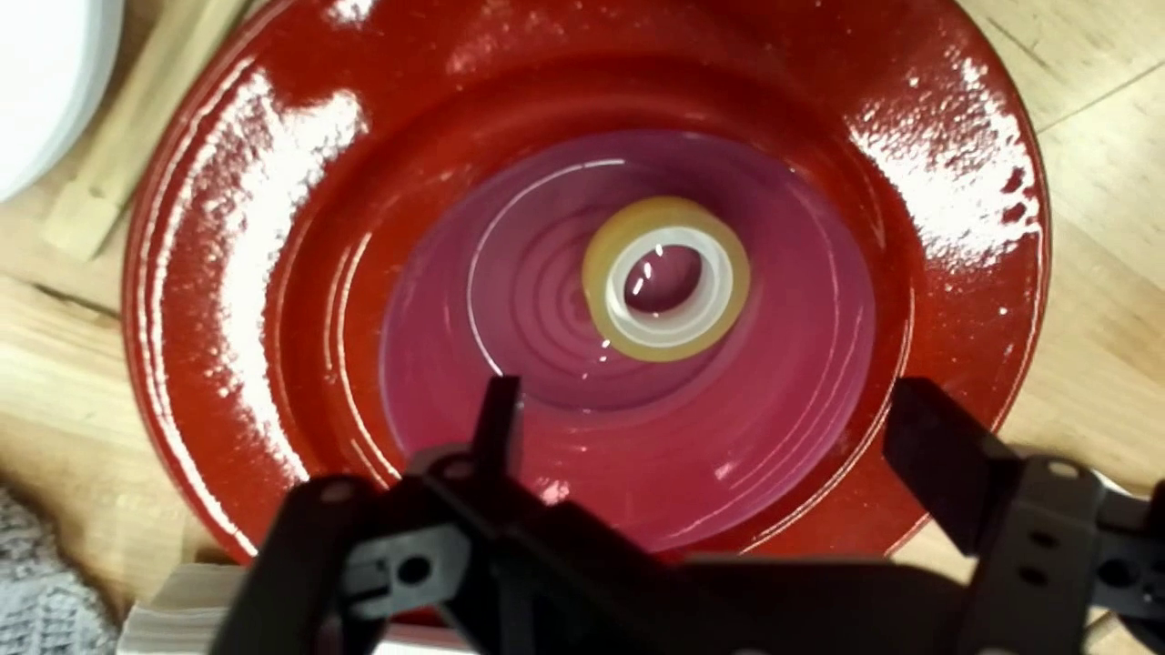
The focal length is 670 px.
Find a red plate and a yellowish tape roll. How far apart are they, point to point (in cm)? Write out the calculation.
Red plate: pixel (369, 101), depth: about 15.3 cm
Yellowish tape roll: pixel (669, 335), depth: about 19.1 cm
Difference in the image plane: about 9.1 cm
Depth difference = 19.1 - 15.3 = 3.8 cm
Distance = sqrt(difference in the image plane^2 + depth difference^2) = sqrt(9.1^2 + 3.8^2) = 9.9 cm
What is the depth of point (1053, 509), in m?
0.097
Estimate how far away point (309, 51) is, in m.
0.144
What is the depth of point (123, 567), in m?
0.239
